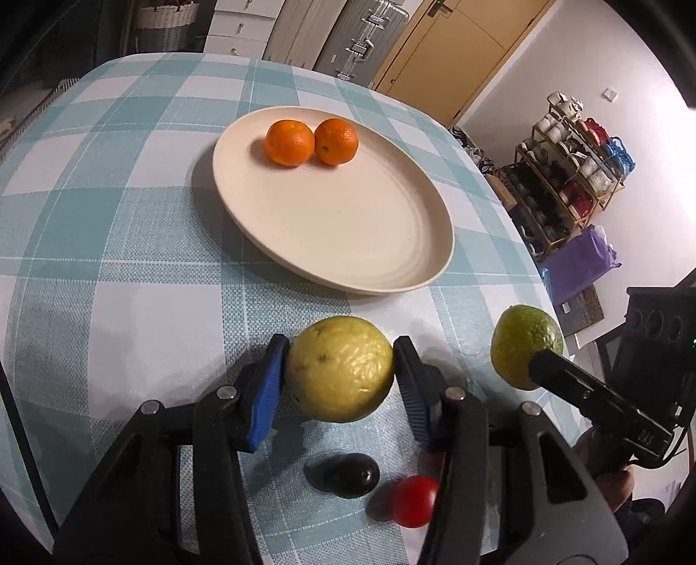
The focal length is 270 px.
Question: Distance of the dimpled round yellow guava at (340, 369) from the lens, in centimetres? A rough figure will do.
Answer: about 11 centimetres

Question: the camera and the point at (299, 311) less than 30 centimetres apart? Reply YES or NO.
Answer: YES

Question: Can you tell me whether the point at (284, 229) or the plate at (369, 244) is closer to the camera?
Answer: the point at (284, 229)

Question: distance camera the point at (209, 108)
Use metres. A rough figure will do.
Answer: about 0.26 metres

